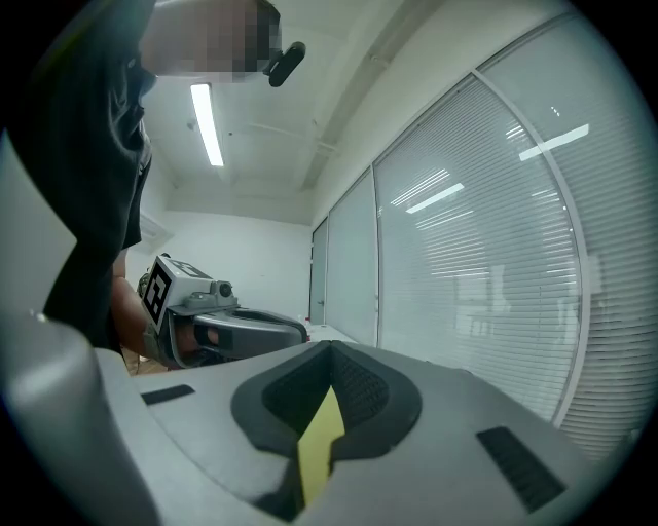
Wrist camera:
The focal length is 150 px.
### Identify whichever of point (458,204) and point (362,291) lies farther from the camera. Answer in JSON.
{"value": "point (362,291)"}

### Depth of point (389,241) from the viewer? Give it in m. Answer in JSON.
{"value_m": 1.07}

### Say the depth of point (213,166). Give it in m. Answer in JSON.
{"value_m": 2.28}

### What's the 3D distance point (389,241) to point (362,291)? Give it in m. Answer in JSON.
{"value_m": 0.48}

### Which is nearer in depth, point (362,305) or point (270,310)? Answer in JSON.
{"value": "point (362,305)"}

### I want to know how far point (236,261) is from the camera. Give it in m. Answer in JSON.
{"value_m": 2.59}

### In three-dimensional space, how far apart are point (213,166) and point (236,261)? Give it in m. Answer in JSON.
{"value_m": 1.92}

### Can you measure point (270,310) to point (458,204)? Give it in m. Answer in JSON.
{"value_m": 2.93}

